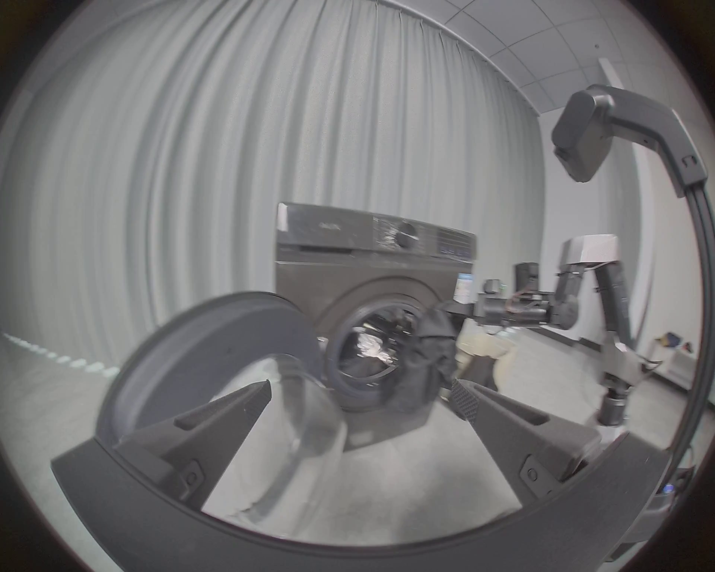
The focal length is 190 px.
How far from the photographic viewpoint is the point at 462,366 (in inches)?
31.05

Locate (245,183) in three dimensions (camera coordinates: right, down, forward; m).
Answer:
(-0.500, -0.456, 0.733)

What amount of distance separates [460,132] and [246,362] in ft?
5.693

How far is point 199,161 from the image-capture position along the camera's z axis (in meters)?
0.618

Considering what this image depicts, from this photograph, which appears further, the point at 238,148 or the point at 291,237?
the point at 238,148

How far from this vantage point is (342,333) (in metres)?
0.474

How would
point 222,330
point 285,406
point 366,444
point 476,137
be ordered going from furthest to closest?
1. point 476,137
2. point 366,444
3. point 285,406
4. point 222,330

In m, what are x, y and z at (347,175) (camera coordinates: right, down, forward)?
(-0.048, -0.551, 0.894)

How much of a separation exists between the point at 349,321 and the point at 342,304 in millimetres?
48

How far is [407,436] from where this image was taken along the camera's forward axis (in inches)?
27.11

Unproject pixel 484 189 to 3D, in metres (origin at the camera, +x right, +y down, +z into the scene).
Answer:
(0.988, -0.741, 1.241)

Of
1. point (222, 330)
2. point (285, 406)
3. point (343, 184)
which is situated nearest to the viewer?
point (222, 330)

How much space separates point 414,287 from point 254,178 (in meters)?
0.820

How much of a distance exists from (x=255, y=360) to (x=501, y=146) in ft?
7.332

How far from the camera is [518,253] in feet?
5.140

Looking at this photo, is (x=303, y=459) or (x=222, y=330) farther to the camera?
(x=303, y=459)

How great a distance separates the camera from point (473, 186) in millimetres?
1194

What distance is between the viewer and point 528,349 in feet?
4.789

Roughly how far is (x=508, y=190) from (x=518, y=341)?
1.532 m

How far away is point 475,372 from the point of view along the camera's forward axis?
2.372ft

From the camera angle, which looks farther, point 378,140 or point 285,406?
point 378,140

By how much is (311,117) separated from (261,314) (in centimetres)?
102.0

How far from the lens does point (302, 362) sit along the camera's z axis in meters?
0.325
